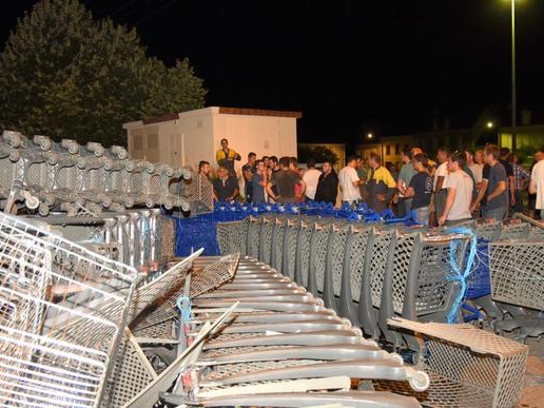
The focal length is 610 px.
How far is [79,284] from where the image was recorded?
2361 mm

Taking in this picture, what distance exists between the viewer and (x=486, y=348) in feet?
12.8

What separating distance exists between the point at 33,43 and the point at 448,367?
78.8 ft

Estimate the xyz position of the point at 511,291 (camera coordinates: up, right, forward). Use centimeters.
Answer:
(-78, 213, 541)

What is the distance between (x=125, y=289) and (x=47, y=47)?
24254 mm

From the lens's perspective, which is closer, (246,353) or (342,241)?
(246,353)

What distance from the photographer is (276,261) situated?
6.75 metres

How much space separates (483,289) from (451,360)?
4.57ft

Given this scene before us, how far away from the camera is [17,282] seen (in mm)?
2712

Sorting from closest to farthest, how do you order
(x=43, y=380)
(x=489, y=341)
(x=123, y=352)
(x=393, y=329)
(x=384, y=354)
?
1. (x=43, y=380)
2. (x=384, y=354)
3. (x=123, y=352)
4. (x=489, y=341)
5. (x=393, y=329)

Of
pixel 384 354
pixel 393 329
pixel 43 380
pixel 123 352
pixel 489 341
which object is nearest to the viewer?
pixel 43 380

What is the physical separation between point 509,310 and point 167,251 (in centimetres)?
335

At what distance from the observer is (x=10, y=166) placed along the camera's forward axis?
16.3 feet

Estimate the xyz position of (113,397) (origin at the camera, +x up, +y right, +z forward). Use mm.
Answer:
(-1092, -893, 3453)

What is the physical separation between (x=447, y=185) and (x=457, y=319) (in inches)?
133

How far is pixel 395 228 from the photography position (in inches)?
206

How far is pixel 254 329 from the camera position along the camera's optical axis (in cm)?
356

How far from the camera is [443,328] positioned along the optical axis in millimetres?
4515

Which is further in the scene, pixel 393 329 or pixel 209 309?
pixel 393 329

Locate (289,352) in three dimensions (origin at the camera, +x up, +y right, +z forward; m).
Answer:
(-0.75, 0.09, 3.10)

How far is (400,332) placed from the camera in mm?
5127

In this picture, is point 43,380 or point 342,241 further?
point 342,241

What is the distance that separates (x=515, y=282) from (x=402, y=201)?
6313 millimetres
